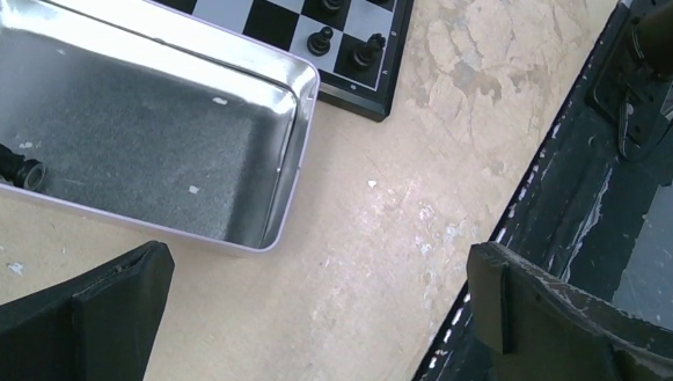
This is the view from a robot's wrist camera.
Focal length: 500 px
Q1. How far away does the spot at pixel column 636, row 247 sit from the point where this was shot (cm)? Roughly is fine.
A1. About 41 cm.

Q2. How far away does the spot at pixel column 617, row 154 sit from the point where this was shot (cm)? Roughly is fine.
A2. About 42 cm.

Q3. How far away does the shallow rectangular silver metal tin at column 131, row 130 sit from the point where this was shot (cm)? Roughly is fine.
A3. About 29 cm.

